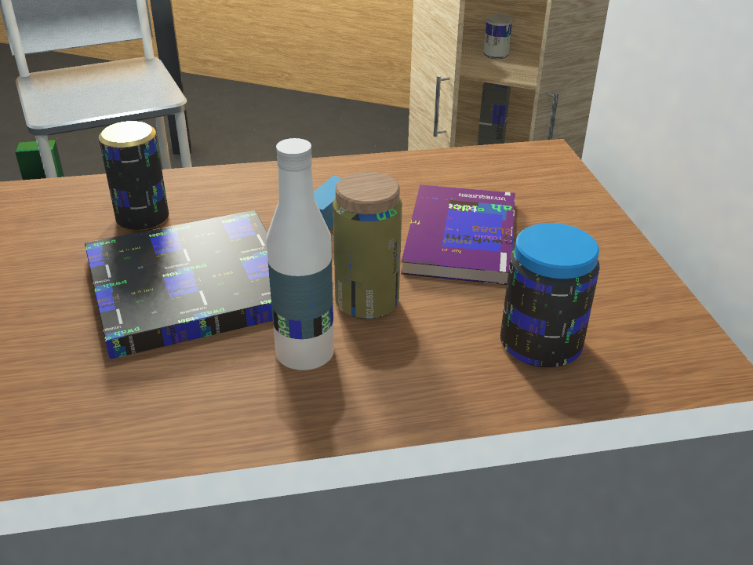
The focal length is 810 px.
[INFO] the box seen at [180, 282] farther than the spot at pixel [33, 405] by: 0.12 metres
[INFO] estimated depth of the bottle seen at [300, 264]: 0.74 metres
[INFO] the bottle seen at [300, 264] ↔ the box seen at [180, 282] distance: 0.21 metres
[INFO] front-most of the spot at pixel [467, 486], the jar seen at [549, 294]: the spot at pixel [467, 486]
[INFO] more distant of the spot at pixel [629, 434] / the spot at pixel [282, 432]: the spot at pixel [282, 432]
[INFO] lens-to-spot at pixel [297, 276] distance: 0.74 metres
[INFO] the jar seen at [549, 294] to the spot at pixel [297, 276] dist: 0.23 metres
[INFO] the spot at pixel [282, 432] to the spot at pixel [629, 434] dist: 0.39 metres
